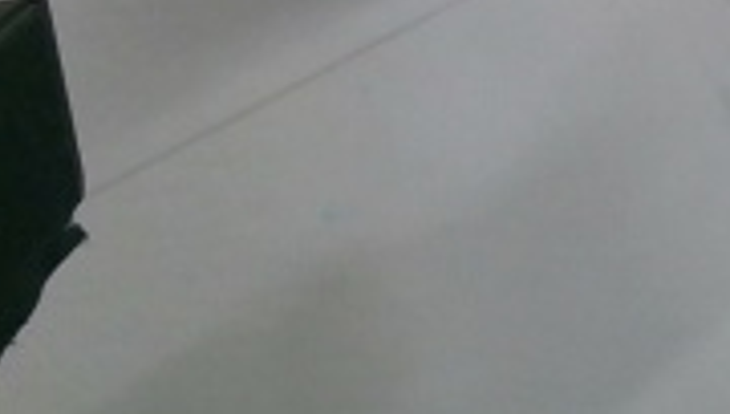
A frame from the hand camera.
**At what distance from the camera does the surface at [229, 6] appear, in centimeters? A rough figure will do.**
~17 cm.

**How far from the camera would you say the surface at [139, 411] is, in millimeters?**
~137 mm.

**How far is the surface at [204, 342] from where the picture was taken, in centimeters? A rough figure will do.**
~14 cm.

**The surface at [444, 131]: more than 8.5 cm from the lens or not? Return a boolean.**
True

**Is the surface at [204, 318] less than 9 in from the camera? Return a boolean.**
True

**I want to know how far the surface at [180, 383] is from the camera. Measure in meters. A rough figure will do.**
~0.14 m.

